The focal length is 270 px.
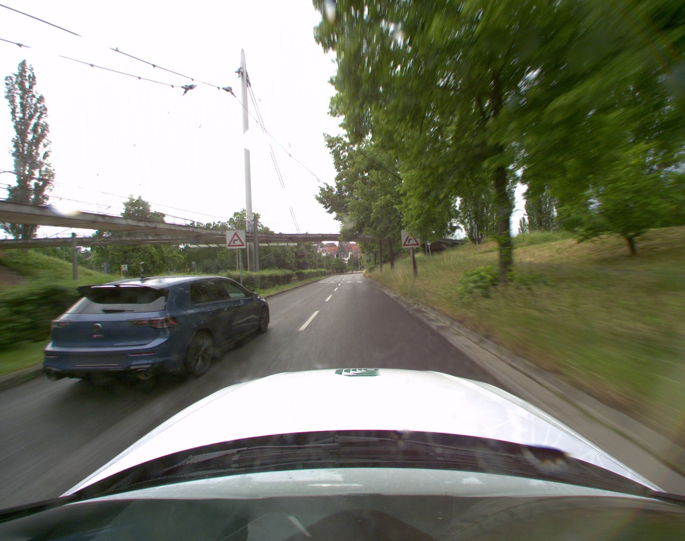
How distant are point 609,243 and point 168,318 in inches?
736

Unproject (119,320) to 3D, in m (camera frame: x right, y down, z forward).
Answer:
(-2.34, 0.52, 2.95)

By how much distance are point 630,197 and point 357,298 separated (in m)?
11.1

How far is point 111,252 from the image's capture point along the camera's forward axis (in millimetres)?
45316

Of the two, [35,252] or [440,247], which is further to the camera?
[35,252]

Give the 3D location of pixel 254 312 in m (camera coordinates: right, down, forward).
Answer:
(-1.94, 0.92, 6.08)

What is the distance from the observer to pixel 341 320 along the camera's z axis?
7637 mm

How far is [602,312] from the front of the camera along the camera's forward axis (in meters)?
2.86

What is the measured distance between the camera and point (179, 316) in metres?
3.59

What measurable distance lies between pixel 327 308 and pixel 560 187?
9.29 metres

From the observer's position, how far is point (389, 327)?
257 inches

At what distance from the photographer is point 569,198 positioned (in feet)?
29.3

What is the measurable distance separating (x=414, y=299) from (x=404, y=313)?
1605 mm

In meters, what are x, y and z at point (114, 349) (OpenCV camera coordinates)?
(-2.28, 0.78, 2.82)

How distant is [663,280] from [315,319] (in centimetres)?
724

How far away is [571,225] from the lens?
87.9 ft

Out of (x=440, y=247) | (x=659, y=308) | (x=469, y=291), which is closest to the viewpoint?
(x=659, y=308)

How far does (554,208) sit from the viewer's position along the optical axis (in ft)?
39.5

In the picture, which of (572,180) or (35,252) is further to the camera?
(35,252)

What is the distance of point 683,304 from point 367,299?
976cm

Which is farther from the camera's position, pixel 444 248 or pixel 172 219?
pixel 444 248

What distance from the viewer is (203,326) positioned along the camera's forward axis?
4032mm

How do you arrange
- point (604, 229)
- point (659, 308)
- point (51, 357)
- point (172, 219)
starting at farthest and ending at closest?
1. point (172, 219)
2. point (604, 229)
3. point (659, 308)
4. point (51, 357)
